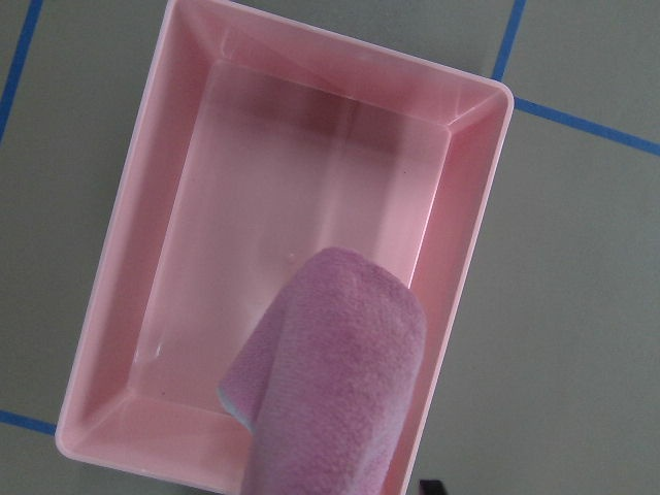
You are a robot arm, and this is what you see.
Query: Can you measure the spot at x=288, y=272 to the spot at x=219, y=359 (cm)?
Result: That's roughly 9.9 centimeters.
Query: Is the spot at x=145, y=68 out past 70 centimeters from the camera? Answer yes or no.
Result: No.
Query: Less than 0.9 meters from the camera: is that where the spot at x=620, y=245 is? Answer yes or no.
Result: Yes.
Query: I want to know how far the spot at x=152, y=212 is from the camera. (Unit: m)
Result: Roughly 0.374 meters.
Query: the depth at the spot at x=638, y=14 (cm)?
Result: Looks like 44.2 centimeters.
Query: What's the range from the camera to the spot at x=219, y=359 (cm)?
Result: 42.6 centimeters, roughly.
